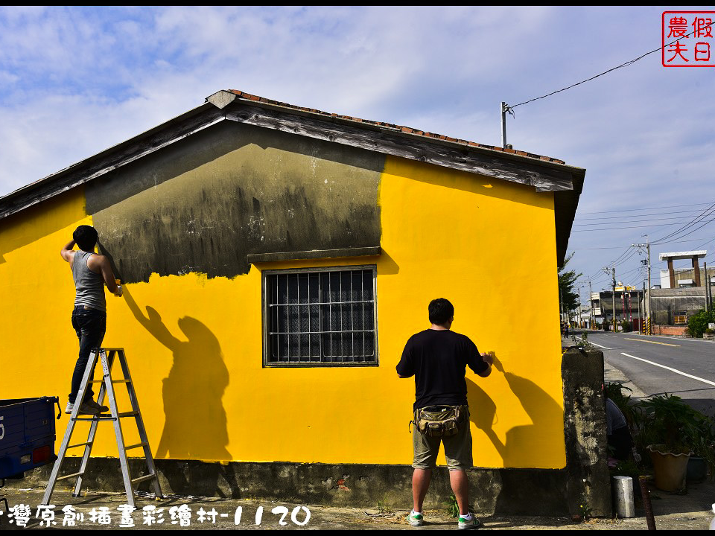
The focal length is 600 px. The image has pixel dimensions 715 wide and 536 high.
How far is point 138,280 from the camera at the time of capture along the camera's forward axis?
21.8ft

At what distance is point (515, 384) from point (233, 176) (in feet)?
11.8

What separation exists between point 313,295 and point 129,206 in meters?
2.38

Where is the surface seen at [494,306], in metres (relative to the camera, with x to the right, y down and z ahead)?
(1.29, 0.36, 5.64)

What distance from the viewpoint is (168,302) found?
6.53 metres

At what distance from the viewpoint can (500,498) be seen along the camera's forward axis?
17.9ft

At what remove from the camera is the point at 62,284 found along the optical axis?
6.86m

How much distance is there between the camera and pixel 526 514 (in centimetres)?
538

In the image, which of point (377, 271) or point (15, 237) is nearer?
point (377, 271)

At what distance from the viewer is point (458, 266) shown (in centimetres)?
577

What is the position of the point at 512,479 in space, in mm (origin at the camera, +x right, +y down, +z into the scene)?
(1403, 1917, 5451)

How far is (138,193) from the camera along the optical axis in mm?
6702

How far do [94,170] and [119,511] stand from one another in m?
3.66

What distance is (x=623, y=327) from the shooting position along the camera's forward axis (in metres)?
70.2

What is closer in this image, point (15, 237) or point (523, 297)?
point (523, 297)

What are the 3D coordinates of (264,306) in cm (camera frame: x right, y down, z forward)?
(-98, 40, 624)

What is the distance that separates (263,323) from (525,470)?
291cm

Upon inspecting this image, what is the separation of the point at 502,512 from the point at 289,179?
384 centimetres

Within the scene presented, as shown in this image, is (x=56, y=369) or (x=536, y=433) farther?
(x=56, y=369)

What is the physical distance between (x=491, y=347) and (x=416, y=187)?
67.4 inches

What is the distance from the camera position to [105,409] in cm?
634
